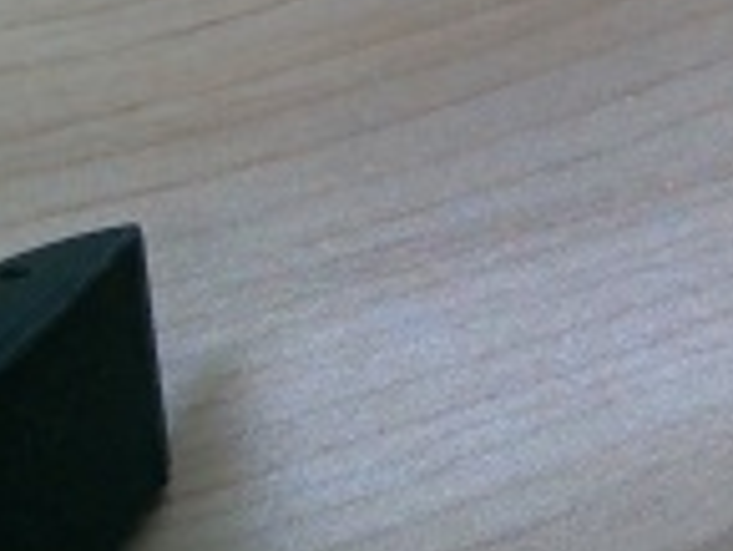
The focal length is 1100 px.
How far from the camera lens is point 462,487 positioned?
99 millimetres

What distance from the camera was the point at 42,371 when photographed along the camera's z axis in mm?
76

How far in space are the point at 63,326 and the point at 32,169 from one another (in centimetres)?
4.6

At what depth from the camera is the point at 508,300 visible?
0.10 meters

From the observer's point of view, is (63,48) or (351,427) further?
(63,48)

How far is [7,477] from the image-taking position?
73mm

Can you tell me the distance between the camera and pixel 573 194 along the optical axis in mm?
108

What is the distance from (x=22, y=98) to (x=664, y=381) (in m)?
0.07

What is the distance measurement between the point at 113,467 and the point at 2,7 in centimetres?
6.6

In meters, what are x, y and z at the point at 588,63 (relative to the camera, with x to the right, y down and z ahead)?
(0.024, -0.023, 0.114)

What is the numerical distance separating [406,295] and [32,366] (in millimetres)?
40

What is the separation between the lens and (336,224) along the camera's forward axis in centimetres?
11.1

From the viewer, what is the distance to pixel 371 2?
12.1cm

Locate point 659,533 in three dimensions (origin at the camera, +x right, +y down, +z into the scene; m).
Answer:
(0.026, 0.022, 0.094)

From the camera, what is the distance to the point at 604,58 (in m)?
0.11

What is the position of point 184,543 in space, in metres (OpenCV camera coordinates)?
(-0.015, 0.023, 0.102)

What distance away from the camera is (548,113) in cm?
11.2

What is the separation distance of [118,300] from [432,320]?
0.03m

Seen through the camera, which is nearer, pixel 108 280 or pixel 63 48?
pixel 108 280

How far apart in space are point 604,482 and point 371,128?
4.3 centimetres
